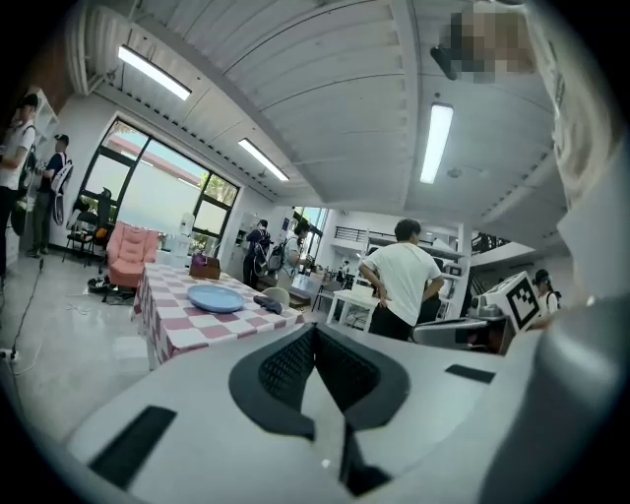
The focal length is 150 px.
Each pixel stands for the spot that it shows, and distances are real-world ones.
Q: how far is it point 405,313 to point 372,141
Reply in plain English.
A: They're about 2.21 m apart.
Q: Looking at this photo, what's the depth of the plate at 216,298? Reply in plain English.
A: Maybe 0.58 m.
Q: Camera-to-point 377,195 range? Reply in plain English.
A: Point 377,195 sits about 3.19 m away.
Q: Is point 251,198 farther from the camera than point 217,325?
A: yes
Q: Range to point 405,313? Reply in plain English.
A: About 1.12 m from the camera.
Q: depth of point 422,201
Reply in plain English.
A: About 2.79 m from the camera.
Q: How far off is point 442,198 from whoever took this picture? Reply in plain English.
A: 2.39 m, roughly.
